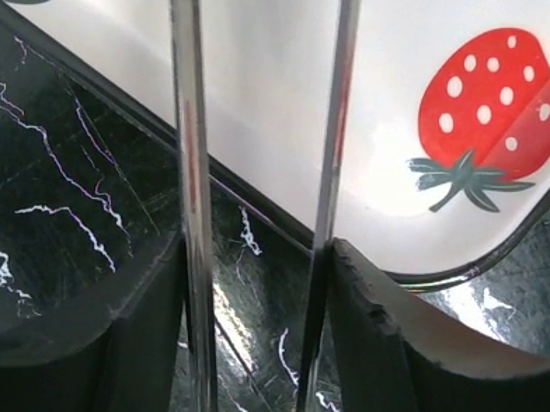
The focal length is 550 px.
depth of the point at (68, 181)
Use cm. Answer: Around 20.2 centimeters.
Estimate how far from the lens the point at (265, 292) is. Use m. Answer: Depth: 0.204 meters.
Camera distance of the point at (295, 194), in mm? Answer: It's about 184 millimeters away.
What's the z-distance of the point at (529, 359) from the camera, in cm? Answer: I'd say 7.3 centimeters.
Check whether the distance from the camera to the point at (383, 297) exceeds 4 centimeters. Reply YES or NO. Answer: YES
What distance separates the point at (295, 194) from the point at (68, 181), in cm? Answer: Around 8.6 centimeters.
